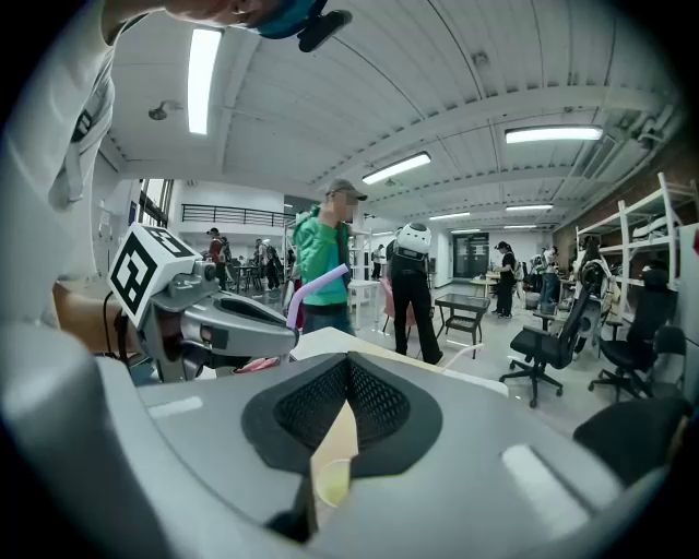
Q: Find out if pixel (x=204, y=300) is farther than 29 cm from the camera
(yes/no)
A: no
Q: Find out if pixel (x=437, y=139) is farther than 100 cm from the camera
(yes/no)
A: yes
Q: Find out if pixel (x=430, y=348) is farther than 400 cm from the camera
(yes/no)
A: no
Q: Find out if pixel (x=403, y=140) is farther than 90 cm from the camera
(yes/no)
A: yes
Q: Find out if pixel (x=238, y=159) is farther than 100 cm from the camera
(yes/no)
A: yes
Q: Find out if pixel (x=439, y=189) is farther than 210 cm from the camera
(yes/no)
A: yes
